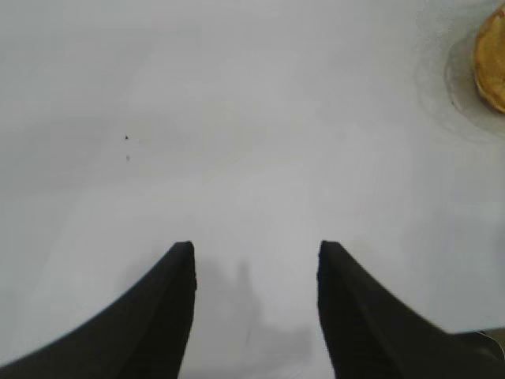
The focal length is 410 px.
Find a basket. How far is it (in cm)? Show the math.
Location: (490, 58)
Opposite edges: (488, 17), (488, 107)
Apparent size = 107 - 17 = 90 px
Real size: about 7.4 cm
Distance from the camera = focal length * real size / apparent size = 410 * 7.4 / 90 = 33.7 cm
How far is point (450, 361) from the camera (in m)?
0.066
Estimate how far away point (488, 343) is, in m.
0.310
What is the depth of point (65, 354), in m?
0.066
